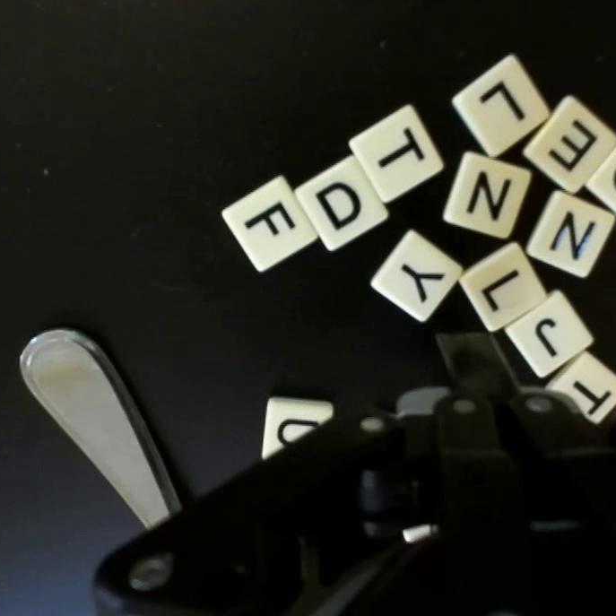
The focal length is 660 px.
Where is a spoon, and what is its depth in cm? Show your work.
Location: (99, 424)
Opposite edges: (79, 447), (134, 400)
Size in the image = sqrt((134 - 79)**2 + (447 - 400)**2) = 72 px
True size ~ 2.1 cm
Distance = focal length * true size / size in the image = 660 * 2.1 / 72 = 19.2 cm
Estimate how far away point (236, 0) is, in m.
0.16
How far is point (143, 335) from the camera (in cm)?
17.9
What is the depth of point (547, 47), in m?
0.17
